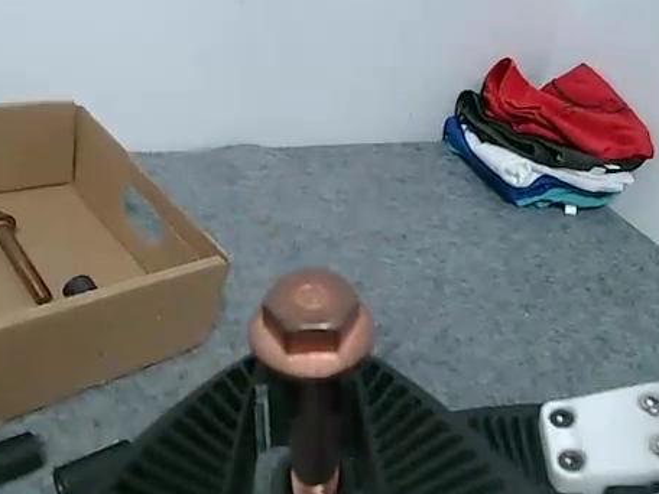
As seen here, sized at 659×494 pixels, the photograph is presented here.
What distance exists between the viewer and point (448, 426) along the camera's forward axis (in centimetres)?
9.8

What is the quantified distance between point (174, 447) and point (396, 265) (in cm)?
44.0

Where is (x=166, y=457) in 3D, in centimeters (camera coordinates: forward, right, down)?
(9.1, -2.2, 2.9)

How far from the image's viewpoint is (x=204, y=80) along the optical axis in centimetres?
54.8

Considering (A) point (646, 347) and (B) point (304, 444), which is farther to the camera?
(A) point (646, 347)

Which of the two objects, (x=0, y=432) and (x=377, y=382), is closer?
(x=377, y=382)

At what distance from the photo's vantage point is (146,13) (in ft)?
1.606

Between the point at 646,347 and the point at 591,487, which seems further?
the point at 646,347

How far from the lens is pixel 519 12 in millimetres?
707

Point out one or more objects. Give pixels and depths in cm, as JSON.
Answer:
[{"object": "copper bolt", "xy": [308, 340], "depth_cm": 10.5}]

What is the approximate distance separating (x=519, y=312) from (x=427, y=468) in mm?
454

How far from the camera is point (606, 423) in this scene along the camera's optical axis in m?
0.139

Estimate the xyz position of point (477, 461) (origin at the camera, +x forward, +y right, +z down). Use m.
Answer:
(0.090, 0.021, 0.030)

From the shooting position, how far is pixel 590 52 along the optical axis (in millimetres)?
749

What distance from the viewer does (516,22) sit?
71.4cm

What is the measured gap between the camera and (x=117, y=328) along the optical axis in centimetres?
33.3

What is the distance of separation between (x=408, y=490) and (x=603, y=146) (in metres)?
0.679

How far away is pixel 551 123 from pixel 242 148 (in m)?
0.323
